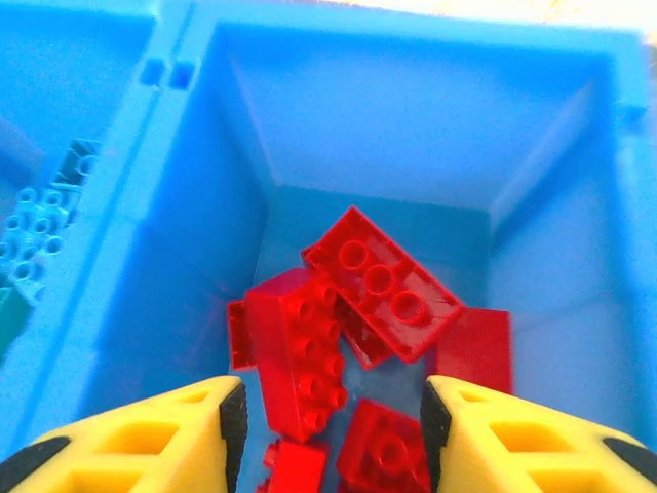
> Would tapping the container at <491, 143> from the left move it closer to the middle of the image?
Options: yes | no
no
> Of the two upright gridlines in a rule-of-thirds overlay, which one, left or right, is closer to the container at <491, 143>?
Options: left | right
right
